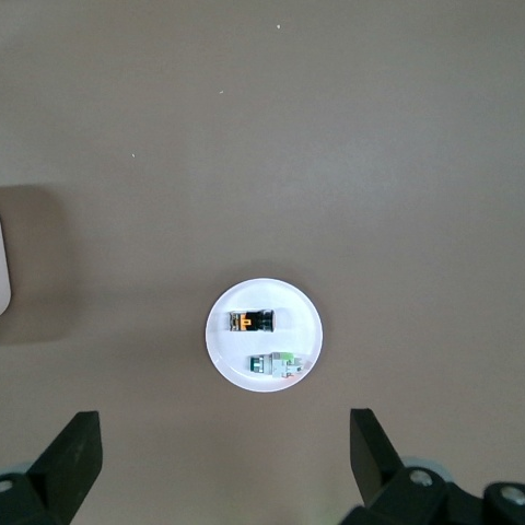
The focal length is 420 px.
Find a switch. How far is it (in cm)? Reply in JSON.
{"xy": [253, 322], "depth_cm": 64.7}
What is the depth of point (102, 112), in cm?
65.6
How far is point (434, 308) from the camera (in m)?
0.671
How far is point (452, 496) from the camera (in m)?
0.101
